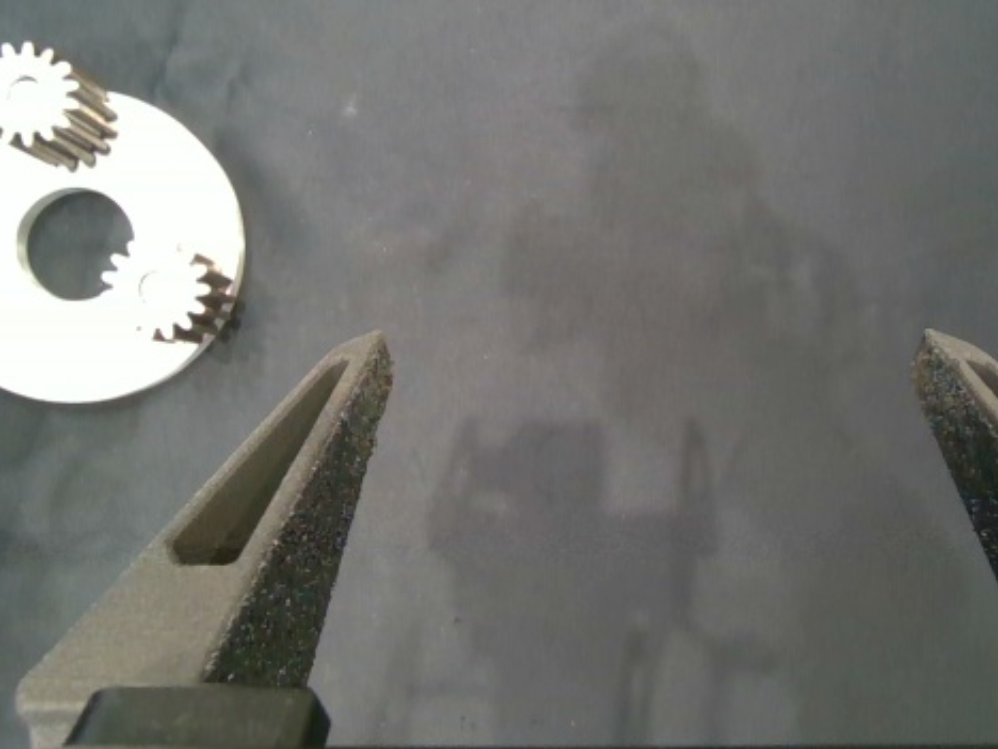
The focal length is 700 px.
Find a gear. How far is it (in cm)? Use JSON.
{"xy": [39, 105], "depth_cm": 27.6}
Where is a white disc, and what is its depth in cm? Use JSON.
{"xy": [54, 348], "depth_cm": 29.9}
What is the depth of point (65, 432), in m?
0.303
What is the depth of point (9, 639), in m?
0.297
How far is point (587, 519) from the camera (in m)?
0.316
